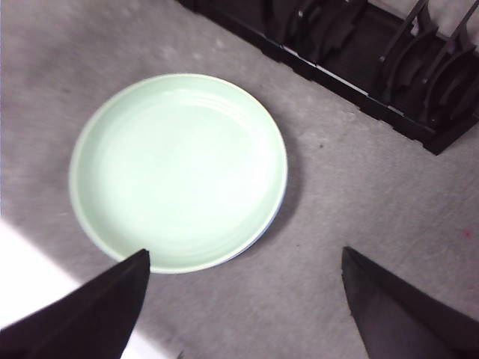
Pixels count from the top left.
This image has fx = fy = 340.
**Question:** Determine whether the black plate rack located at (x=412, y=76) is positioned to the right of the gripper in the frame.
Options: Yes | No
**Answer:** Yes

**Question:** Where's the green plate located at (x=178, y=168) relative to the claw, left or right?
Options: right | left
**Answer:** left

**Question:** What distance is the black plate rack located at (x=412, y=76) from the camera at?
Options: 3.7 inches | 13.7 inches | 7.1 inches
**Answer:** 13.7 inches

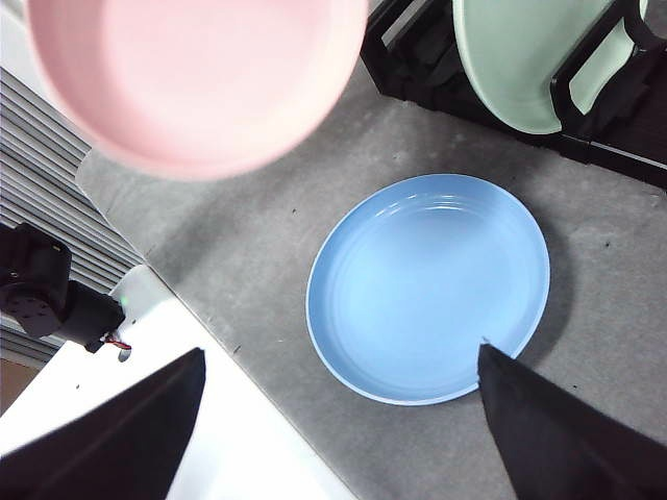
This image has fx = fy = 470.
**Question:** Determine whether the blue plate located at (x=431, y=271) is positioned to the right of the gripper in the frame.
Options: Yes | No
**Answer:** Yes

**Question:** Where's the black plate rack located at (x=619, y=135) relative to the claw, left or right?
Options: left | right
**Answer:** right

**Question:** What distance is the blue plate located at (x=431, y=271) from the camera at?
Options: 15.4 inches | 9.9 inches | 6.3 inches
**Answer:** 15.4 inches

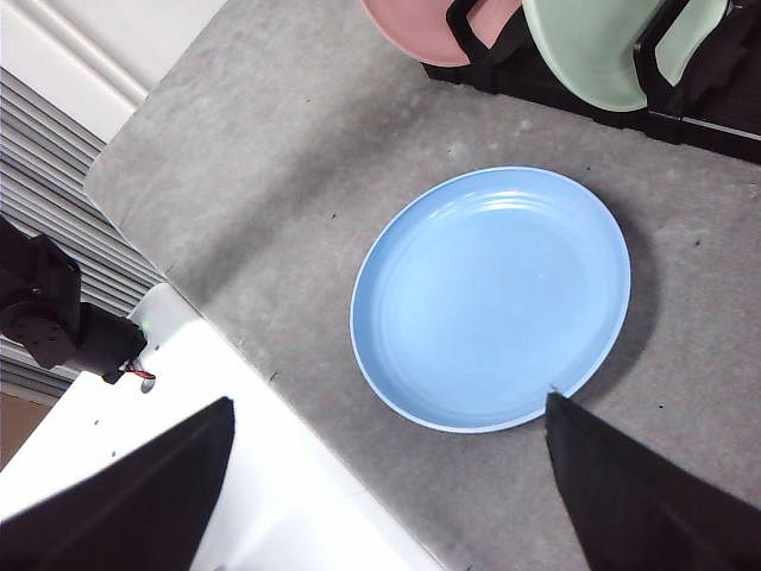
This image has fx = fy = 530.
**Question:** Determine whether the blue plate located at (x=490, y=302) is positioned to the right of the gripper in the frame.
Options: Yes | No
**Answer:** Yes

**Question:** Where's the pink plate located at (x=413, y=24) relative to the claw, left or right?
Options: left | right
**Answer:** right

**Question:** What distance is the pink plate located at (x=413, y=24) from the camera at?
Options: 17.9 inches | 11.3 inches | 7.1 inches | 4.4 inches
**Answer:** 17.9 inches

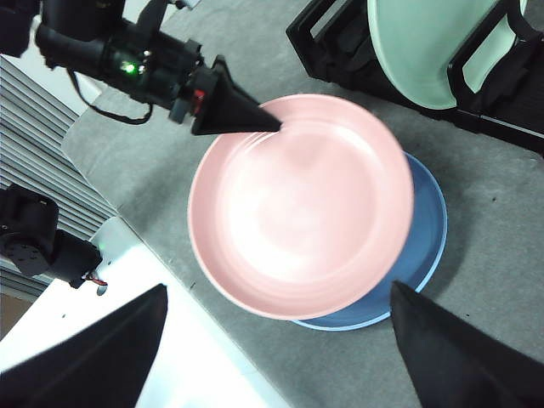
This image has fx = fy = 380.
**Question:** Determine whether the pink plate located at (x=299, y=216) is positioned to the right of the gripper in the frame.
Options: Yes | No
**Answer:** Yes

**Question:** Where's the blue plate located at (x=414, y=267) relative to the claw, left or right?
Options: left | right
**Answer:** right

**Question:** What distance is the blue plate located at (x=414, y=267) from the camera at?
Options: 13.3 inches | 8.0 inches
**Answer:** 13.3 inches

